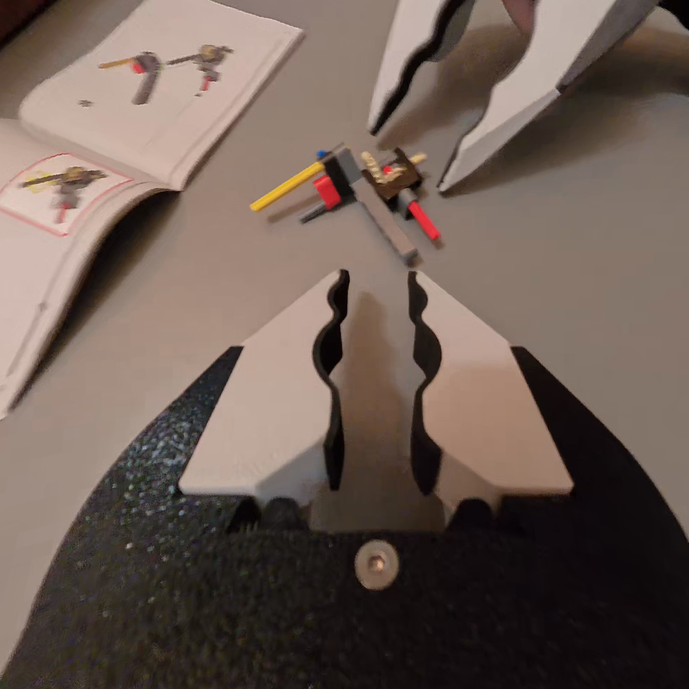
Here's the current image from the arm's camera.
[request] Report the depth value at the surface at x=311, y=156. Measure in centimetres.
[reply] 19.8 centimetres.
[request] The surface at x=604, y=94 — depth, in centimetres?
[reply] 19.9 centimetres.
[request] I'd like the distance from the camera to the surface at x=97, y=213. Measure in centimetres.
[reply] 16.9 centimetres.
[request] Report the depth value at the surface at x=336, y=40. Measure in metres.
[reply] 0.220 metres.
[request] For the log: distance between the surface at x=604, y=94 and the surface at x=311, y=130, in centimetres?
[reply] 18.3 centimetres.
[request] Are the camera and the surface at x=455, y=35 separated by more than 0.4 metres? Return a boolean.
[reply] False
